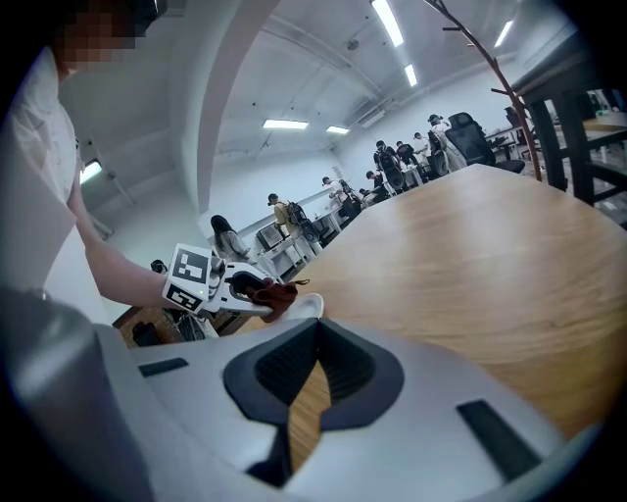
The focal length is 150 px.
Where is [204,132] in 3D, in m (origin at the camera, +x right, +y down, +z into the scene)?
(-0.835, -0.865, 0.764)

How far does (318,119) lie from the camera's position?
9.263 feet

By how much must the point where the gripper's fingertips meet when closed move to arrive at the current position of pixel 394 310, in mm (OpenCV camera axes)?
(106, 25, 63)

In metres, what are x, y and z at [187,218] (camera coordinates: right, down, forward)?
(-2.059, -0.501, 1.890)

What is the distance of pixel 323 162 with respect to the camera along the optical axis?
400.1 cm

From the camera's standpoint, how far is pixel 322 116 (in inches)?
109.68

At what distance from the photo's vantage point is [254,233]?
99.25 inches

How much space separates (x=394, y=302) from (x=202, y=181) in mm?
1918

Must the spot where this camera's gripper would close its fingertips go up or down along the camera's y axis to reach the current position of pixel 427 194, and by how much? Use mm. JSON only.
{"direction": "up", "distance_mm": 280}

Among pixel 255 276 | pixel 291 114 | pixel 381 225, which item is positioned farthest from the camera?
pixel 291 114

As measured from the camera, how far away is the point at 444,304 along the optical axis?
12.9 centimetres

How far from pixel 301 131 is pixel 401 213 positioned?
3.648 m

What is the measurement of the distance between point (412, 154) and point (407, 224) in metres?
3.445

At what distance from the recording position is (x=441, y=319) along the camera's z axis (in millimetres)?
118

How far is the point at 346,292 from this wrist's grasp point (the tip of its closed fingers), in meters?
0.176

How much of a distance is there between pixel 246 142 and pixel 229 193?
102.4 centimetres

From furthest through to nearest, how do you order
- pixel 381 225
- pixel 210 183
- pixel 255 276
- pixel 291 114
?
pixel 291 114, pixel 210 183, pixel 381 225, pixel 255 276

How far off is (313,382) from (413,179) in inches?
140.79

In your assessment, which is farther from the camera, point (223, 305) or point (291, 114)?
point (291, 114)

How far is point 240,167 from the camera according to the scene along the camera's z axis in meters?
2.491

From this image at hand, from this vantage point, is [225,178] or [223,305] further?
[225,178]

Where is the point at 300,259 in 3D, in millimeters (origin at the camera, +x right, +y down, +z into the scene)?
(-358, 209, 3142)

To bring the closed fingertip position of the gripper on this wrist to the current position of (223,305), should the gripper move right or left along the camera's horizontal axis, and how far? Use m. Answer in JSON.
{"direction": "left", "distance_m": 0.142}

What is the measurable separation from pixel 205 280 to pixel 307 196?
3469 mm

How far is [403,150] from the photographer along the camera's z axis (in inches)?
100.77

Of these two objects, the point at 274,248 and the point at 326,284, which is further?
the point at 274,248

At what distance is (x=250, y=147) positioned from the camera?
2432 millimetres
